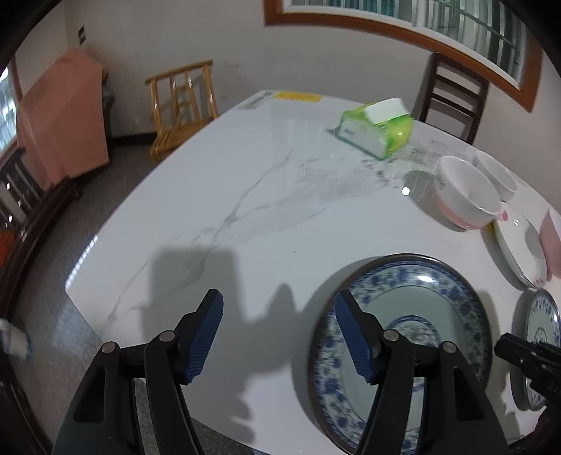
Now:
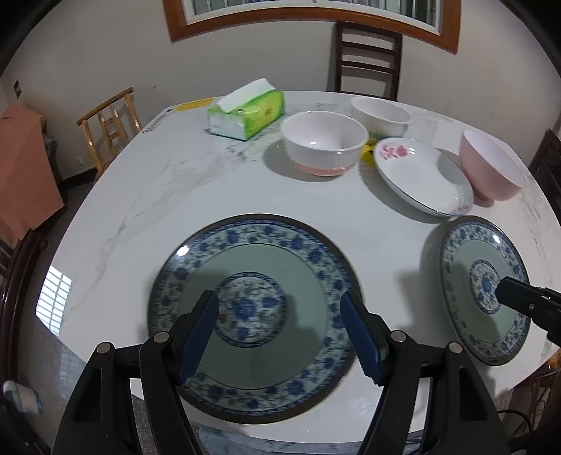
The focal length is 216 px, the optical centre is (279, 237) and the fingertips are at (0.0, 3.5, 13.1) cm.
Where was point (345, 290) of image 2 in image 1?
[481, 342]
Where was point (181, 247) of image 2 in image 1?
[352, 276]
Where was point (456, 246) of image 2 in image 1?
[532, 314]
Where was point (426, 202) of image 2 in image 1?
[524, 272]
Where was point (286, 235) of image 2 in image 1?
[448, 284]
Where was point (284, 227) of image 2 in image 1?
[447, 276]
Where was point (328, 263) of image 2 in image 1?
[473, 317]
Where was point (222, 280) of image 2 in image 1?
[391, 321]
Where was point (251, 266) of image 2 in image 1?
[416, 310]
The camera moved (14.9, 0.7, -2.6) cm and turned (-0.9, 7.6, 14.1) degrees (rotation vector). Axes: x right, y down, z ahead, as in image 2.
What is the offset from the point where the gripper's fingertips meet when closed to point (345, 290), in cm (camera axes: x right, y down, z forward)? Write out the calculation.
In image 1: (481, 342)
Lens distortion: too large to triangulate
Depth ≈ 18.4 cm
Right of the camera ≈ 5.9 cm
Down from the camera ≈ 4.8 cm
Offset = (right, down, depth) - fingertips = (5.9, 4.8, 18.4) - (0.0, 3.5, 13.1) = (5.9, 1.3, 5.3) cm
Between the fingers? no
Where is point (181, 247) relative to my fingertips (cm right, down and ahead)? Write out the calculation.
In image 1: (352, 276)
Lens distortion: too large to triangulate
Depth ≈ 21.0 cm
Right of the camera ≈ -10.3 cm
Down from the camera ≈ 1.1 cm
Offset = (right, down, depth) - fingertips = (-10.3, 1.1, 21.0) - (0.0, 3.5, 13.1) = (-10.3, -2.4, 7.9) cm
Between the fingers? no
